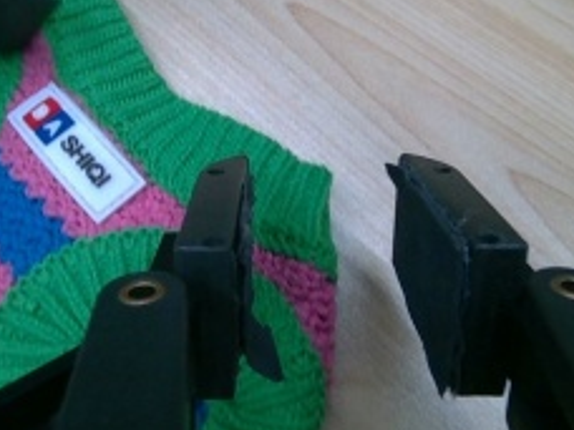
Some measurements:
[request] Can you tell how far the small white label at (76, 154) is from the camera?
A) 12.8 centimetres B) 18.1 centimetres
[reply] A
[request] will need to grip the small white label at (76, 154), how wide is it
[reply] 1.5 centimetres
